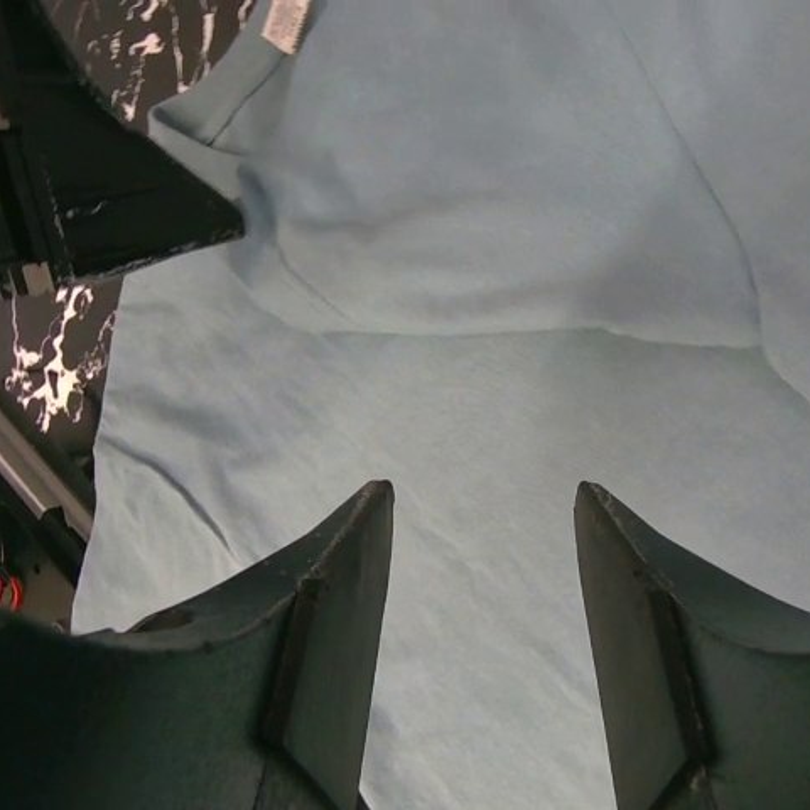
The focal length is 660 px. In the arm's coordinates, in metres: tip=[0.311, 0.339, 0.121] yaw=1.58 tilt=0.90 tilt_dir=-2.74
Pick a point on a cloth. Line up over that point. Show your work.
Cloth: at (675, 253)
Going straight down, the gripper lands at: (609, 446)
Error right in the image ≈ 0.024 m
Error up in the image ≈ 0.069 m
Image right, in the arm's axes = (cos(yaw), sin(yaw)) = (cos(1.58), sin(1.58)) = (-0.009, 1.000)
Image up, in the arm's axes = (-sin(yaw), cos(yaw)) = (-1.000, -0.009)
Move = error right × image right + error up × image up = 0.024 × (-0.009, 1.000) + 0.069 × (-1.000, -0.009) = (-0.069, 0.023) m
Target = tip + move = (0.311, 0.339) + (-0.069, 0.023) = (0.242, 0.362) m
Length of the move = √((-0.069)² + 0.023²) = 0.073 m
Lined up before the move (within 0.02 m)? 0.073 ≥ 0.02, so no
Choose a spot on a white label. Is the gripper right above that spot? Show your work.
White label: at (277, 24)
Going straight down, the gripper lands at: (609, 446)
Error right in the image ≈ -0.141 m
Error up in the image ≈ 0.176 m
Image right, in the arm's axes = (cos(yaw), sin(yaw)) = (cos(1.58), sin(1.58)) = (-0.009, 1.000)
Image up, in the arm's axes = (-sin(yaw), cos(yaw)) = (-1.000, -0.009)
Move = error right × image right + error up × image up = -0.141 × (-0.009, 1.000) + 0.176 × (-1.000, -0.009) = (-0.175, -0.143) m
Target = tip + move = (0.311, 0.339) + (-0.175, -0.143) = (0.136, 0.196) m
Length of the move = √((-0.175)² + (-0.143)²) = 0.226 m
Lined up (within 0.02 m)? 0.226 ≥ 0.02, so no
